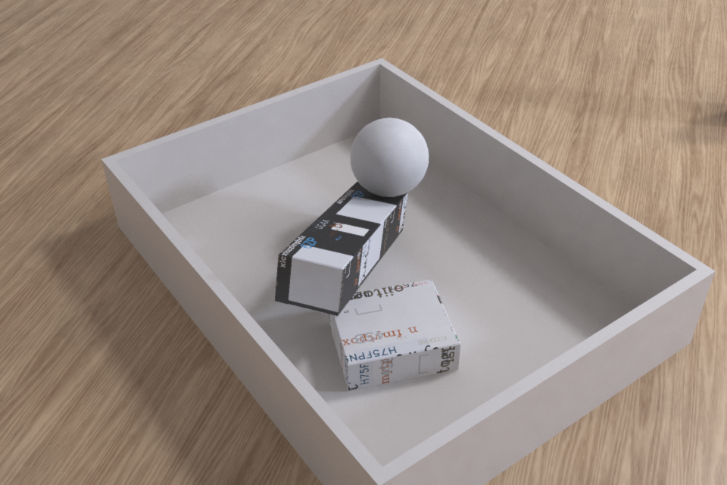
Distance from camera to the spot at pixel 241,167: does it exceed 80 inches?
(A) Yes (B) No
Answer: (B)
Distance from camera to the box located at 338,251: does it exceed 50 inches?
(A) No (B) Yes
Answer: (A)
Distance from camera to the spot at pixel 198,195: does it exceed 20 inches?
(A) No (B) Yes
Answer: (B)
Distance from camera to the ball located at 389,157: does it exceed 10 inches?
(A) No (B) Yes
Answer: (B)
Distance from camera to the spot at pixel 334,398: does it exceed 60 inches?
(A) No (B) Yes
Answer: (A)
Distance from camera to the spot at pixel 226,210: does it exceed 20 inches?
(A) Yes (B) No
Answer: (A)
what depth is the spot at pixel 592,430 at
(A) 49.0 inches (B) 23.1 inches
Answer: (B)
